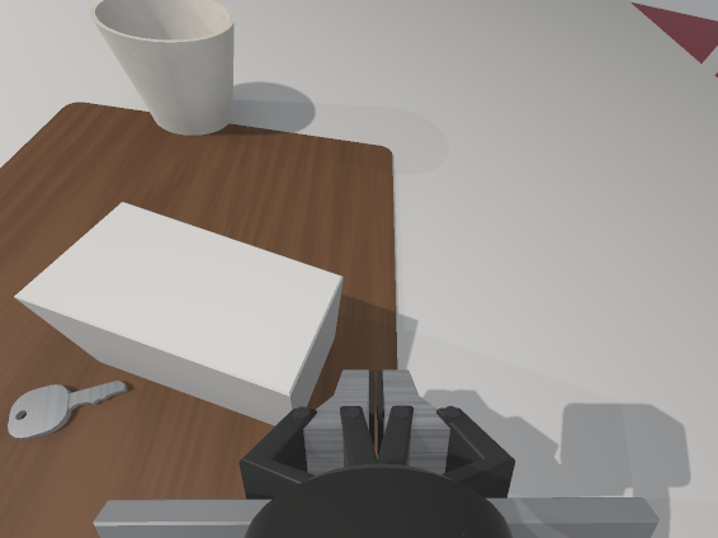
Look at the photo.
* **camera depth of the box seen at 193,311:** 132 mm
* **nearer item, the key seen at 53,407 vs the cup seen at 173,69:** The key
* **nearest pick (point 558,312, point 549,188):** Point 558,312
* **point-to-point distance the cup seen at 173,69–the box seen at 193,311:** 199 mm
